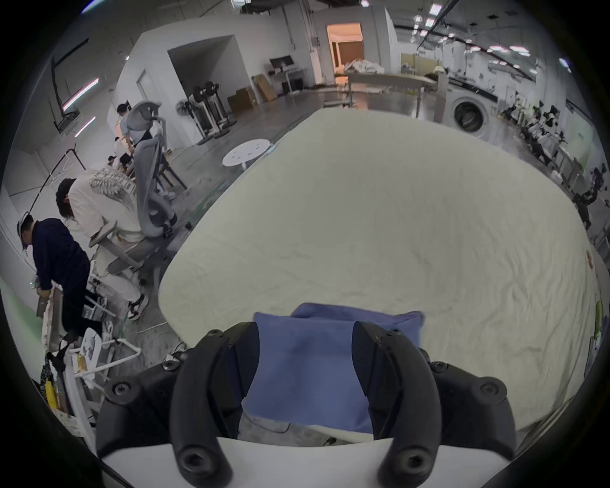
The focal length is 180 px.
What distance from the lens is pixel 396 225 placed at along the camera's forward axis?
1.078ft

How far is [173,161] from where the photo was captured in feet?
9.421

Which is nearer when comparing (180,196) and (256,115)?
(180,196)

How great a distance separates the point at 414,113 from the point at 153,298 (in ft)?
14.480

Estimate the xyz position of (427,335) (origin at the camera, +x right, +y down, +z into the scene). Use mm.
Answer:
(184, 138, 208)

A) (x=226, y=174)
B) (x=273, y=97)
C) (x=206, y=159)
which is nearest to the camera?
(x=226, y=174)

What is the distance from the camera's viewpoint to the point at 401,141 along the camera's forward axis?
1.687 ft

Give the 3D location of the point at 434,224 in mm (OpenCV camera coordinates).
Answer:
(268, -41, 313)

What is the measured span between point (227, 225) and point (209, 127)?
4482mm

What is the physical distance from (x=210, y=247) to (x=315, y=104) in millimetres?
3948

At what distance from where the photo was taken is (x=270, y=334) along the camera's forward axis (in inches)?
9.27

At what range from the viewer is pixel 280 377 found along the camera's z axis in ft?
0.666

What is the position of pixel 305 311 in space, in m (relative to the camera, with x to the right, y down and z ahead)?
(-0.001, 0.099, 0.255)

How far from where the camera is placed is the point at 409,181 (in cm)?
39.3

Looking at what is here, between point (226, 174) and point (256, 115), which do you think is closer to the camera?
point (226, 174)

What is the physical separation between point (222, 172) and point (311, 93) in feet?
13.328

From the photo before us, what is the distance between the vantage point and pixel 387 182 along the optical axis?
15.83 inches

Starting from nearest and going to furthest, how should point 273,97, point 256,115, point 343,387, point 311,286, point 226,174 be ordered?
point 343,387
point 311,286
point 226,174
point 256,115
point 273,97

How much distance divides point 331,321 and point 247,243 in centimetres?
22.5

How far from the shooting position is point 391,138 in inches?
21.13

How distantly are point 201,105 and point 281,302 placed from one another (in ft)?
13.842

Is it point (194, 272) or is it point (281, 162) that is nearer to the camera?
point (194, 272)

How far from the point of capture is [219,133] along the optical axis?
2.883 metres
